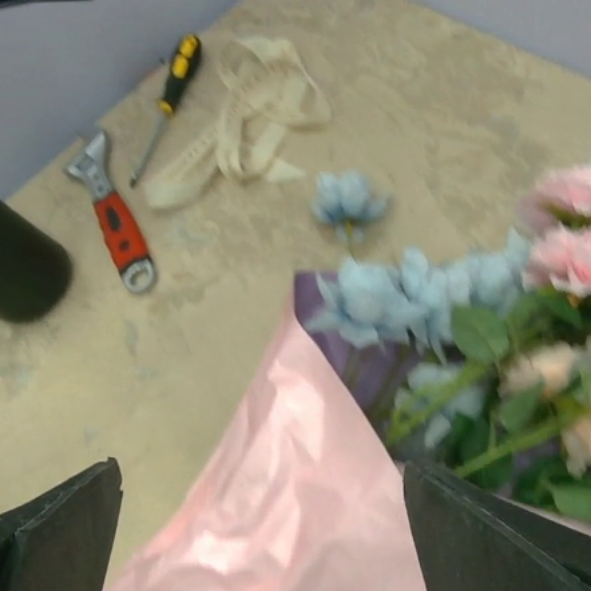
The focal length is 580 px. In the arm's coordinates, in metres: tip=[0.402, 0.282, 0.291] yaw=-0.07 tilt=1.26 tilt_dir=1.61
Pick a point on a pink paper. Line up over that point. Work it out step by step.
Pink paper: pixel (282, 558)
Going straight down, the gripper lands at: (371, 556)
Gap right in the picture ~ -0.052 m
Gap up in the picture ~ 0.004 m
Picture right, in the arm's axes = (cos(yaw), sin(yaw)) = (cos(-0.07), sin(-0.07)) = (0.998, -0.070)
Picture up, in the arm's axes = (-sin(yaw), cos(yaw)) = (0.070, 0.998)
Move = gap right * picture right + gap up * picture up = -0.052 * (0.998, -0.070) + 0.004 * (0.070, 0.998) = (-0.052, 0.008) m
New position = tip + move = (0.402, 0.282) + (-0.052, 0.008) = (0.350, 0.290) m
Length of the move = sqrt((-0.052)**2 + 0.008**2) = 0.053 m
Lined up to begin with (within 0.02 m)? 0.053 >= 0.02, so no
